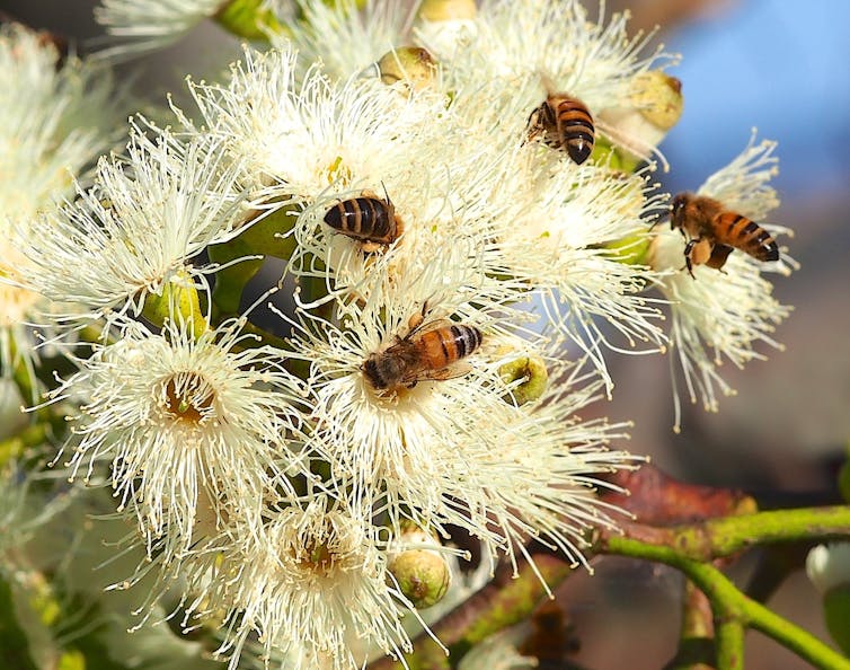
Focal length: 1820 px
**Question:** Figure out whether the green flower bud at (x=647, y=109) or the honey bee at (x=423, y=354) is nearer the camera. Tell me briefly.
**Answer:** The honey bee, it seems.

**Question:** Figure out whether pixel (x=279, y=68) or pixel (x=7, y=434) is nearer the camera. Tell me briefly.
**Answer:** Pixel (x=279, y=68), it seems.

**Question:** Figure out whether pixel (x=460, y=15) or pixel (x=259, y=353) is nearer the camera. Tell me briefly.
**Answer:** Pixel (x=259, y=353), it seems.

